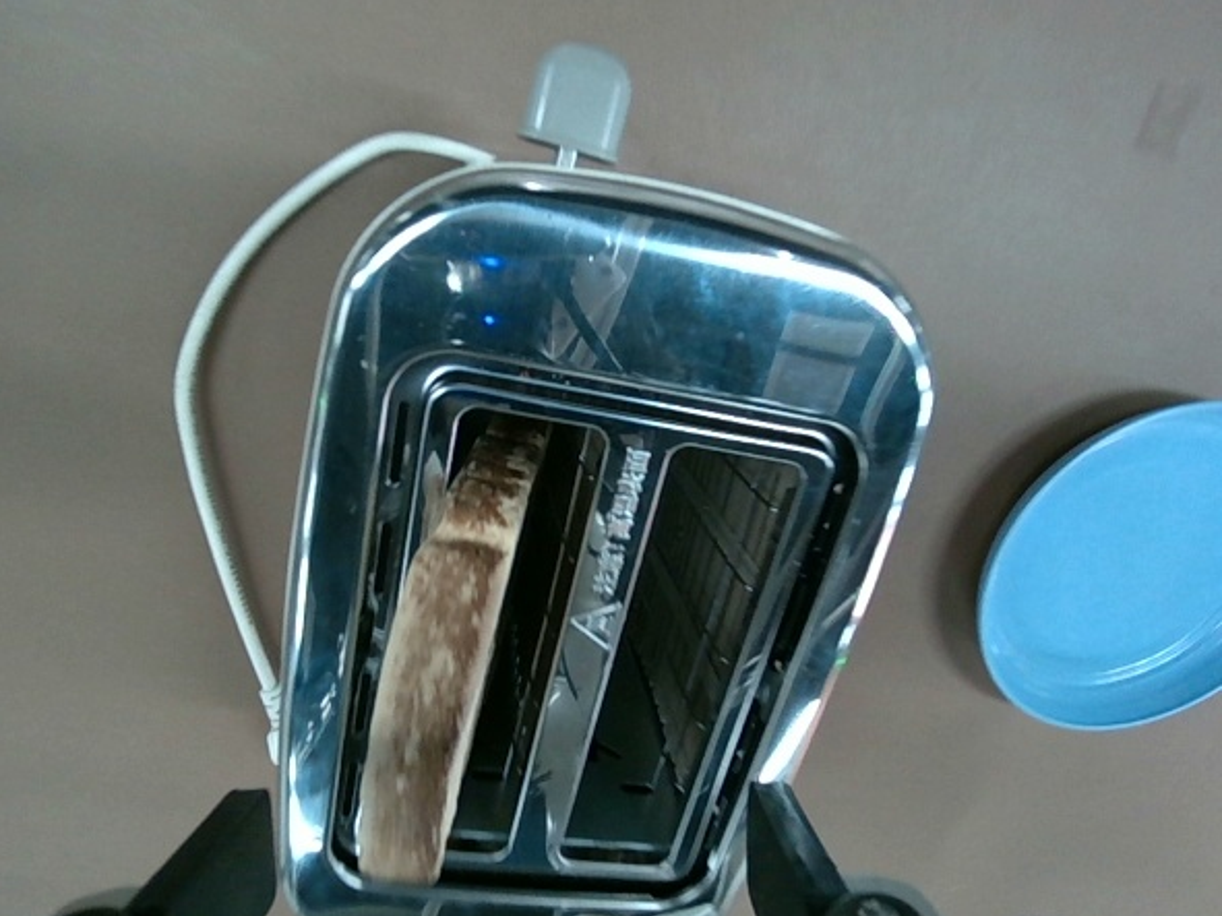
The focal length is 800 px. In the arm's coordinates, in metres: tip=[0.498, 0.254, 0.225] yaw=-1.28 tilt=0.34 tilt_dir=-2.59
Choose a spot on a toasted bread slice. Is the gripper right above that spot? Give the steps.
Toasted bread slice: at (441, 648)
Going straight down, the gripper lands at: (507, 627)
Gap right in the image ≈ -0.013 m
Gap up in the image ≈ 0.029 m (measured in the arm's xy plane; from this camera angle, the point appears below the landing spot)
Image right, in the arm's axes = (cos(yaw), sin(yaw)) = (cos(-1.28), sin(-1.28)) = (0.287, -0.958)
Image up, in the arm's axes = (-sin(yaw), cos(yaw)) = (0.958, 0.287)
Move = gap right × image right + gap up × image up = -0.013 × (0.287, -0.958) + 0.029 × (0.958, 0.287) = (0.024, 0.021) m
Goal = tip + move = (0.498, 0.254) + (0.024, 0.021) = (0.522, 0.275) m
Distance to move = √(0.024² + 0.021²) = 0.032 m
Lined up (within 0.02 m)? 0.032 ≥ 0.02, so no
